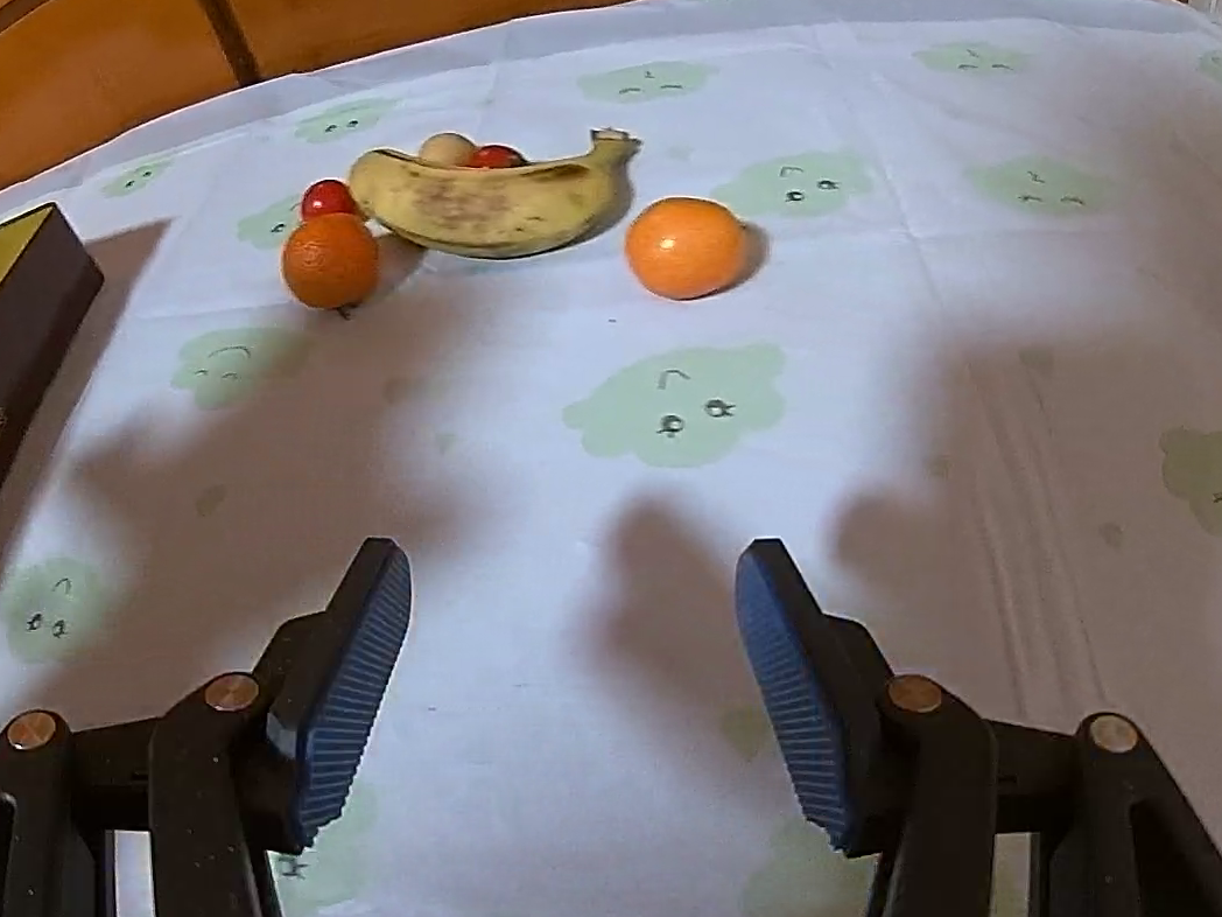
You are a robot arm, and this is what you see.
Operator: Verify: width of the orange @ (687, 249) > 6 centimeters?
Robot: No
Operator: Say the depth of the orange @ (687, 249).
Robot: 22.7 centimeters
